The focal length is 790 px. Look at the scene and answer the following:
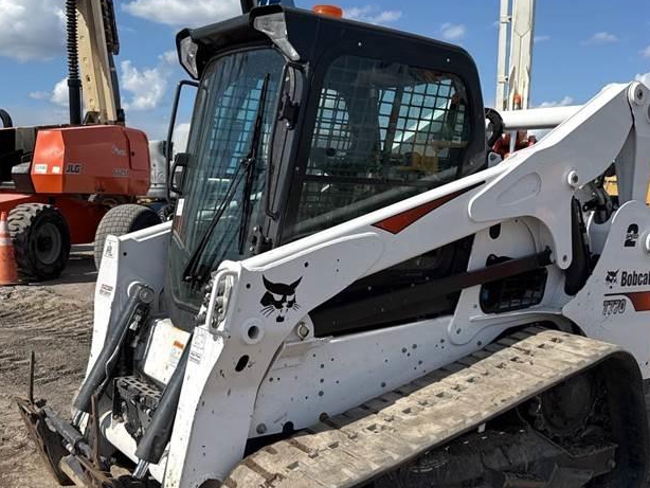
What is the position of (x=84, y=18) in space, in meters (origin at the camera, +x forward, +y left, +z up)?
(12.95, 3.83, 3.59)

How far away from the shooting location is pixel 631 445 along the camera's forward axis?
4.07 meters

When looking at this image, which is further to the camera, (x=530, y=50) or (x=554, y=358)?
(x=530, y=50)

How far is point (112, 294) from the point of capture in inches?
162

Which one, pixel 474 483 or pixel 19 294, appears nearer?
pixel 474 483

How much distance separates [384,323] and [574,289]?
4.28 feet

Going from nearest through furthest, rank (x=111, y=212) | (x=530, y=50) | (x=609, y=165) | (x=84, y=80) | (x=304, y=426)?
(x=304, y=426)
(x=609, y=165)
(x=530, y=50)
(x=111, y=212)
(x=84, y=80)

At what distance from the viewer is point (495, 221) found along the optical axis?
12.6ft

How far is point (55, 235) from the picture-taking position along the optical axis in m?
10.7

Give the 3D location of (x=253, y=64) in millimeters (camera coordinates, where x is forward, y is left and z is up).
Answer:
(3794, 335, 847)

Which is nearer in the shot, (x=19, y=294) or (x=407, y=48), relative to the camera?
(x=407, y=48)

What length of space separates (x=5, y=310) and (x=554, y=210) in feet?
21.5

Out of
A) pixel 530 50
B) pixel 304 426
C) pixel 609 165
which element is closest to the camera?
pixel 304 426

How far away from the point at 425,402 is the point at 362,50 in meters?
1.58

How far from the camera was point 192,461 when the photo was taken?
3011 mm

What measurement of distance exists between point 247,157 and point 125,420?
1.37m

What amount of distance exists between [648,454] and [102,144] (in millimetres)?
9367

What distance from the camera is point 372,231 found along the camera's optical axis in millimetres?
3379

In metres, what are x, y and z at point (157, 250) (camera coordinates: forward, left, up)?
(4.27, 0.89, -0.04)

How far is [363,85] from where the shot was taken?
3.61 meters

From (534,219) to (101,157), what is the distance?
28.4ft

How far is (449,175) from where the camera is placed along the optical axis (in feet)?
12.9

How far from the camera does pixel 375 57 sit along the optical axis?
361 cm
